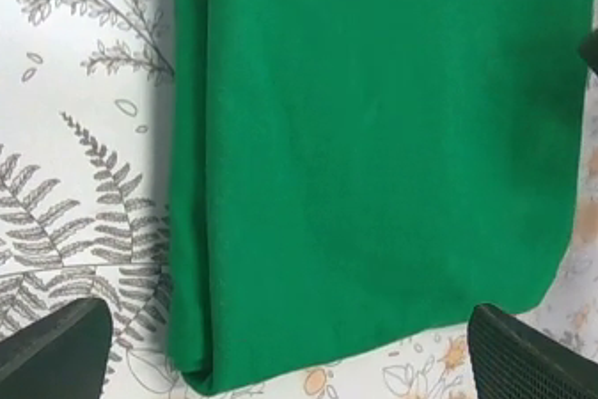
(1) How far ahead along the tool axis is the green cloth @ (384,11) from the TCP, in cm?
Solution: About 16.0 cm.
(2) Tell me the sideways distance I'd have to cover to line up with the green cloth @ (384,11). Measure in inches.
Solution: About 1.5 in right.
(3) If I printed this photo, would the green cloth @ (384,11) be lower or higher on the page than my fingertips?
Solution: In the photo, the green cloth @ (384,11) appears higher than the fingertips.
